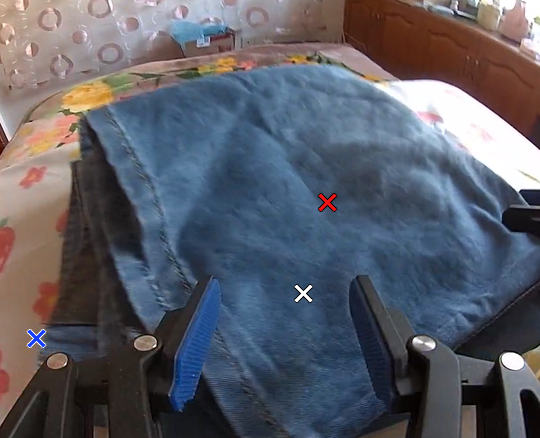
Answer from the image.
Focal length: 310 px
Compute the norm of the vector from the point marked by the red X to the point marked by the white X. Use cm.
About 5.8 cm

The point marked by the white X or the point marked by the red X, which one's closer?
The point marked by the white X

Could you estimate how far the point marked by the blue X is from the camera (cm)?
About 14.6 cm

